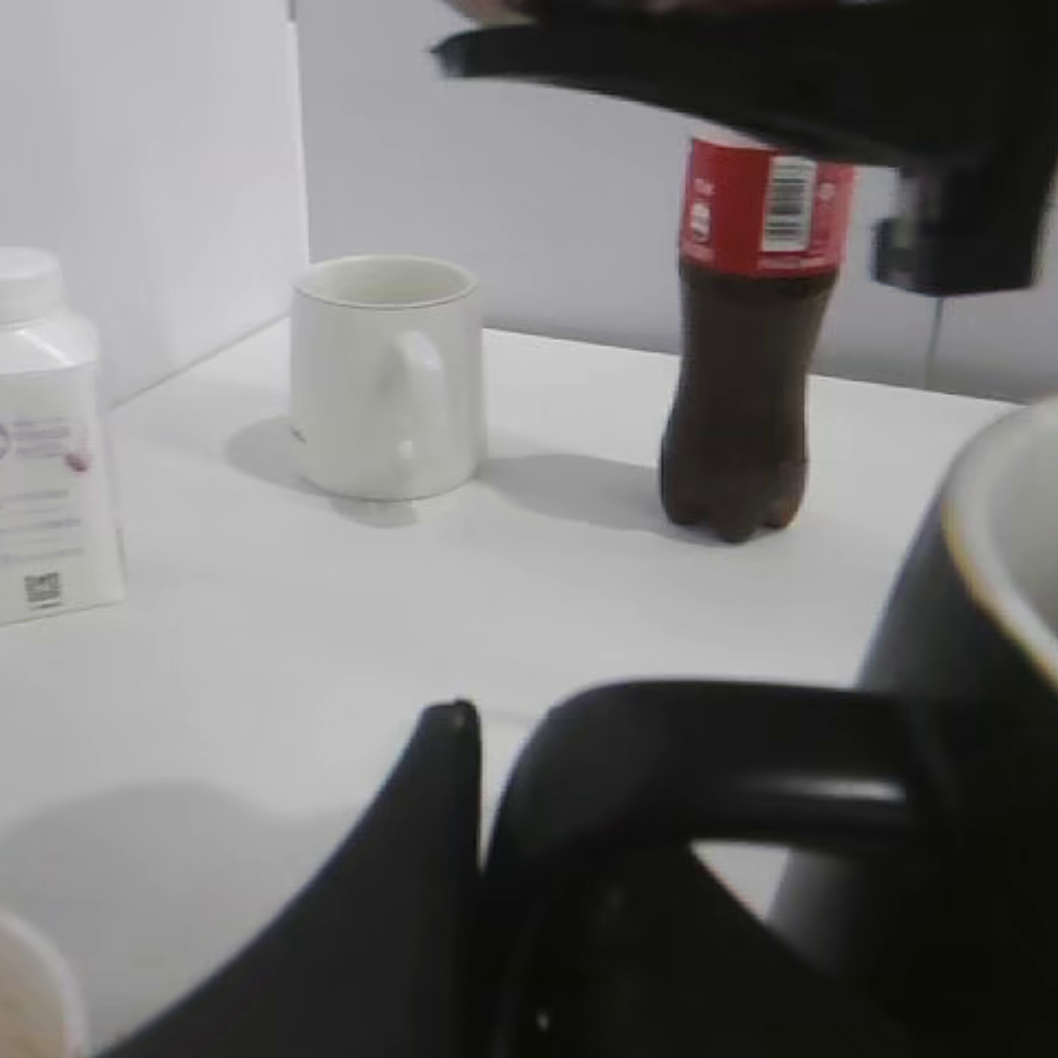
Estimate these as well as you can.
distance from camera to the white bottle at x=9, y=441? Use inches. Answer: 14.2 in
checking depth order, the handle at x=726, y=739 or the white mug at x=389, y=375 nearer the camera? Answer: the handle
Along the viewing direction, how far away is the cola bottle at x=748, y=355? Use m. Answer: 0.426 m
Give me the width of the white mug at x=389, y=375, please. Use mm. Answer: 85 mm
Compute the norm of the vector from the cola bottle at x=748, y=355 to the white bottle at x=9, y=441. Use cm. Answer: 27.1 cm
